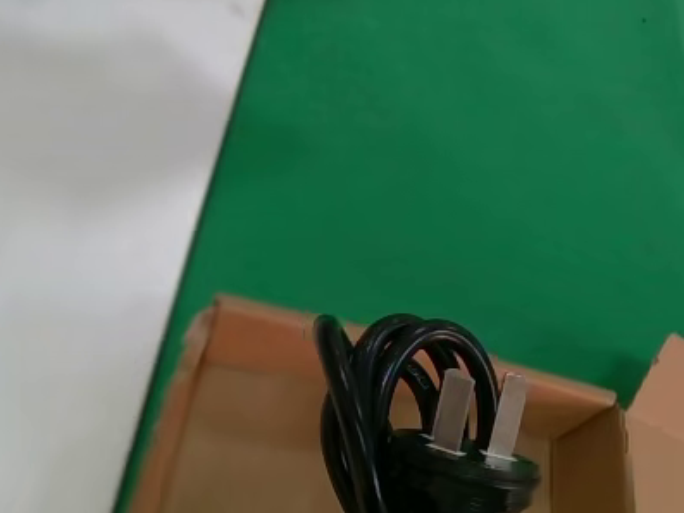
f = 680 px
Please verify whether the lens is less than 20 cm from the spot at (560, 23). nope
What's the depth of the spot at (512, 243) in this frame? 36.9 cm
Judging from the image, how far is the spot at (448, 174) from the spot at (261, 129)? 10.5 cm
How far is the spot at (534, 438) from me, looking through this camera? 31.4 cm
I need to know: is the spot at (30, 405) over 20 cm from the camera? yep
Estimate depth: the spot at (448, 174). 37.9 cm
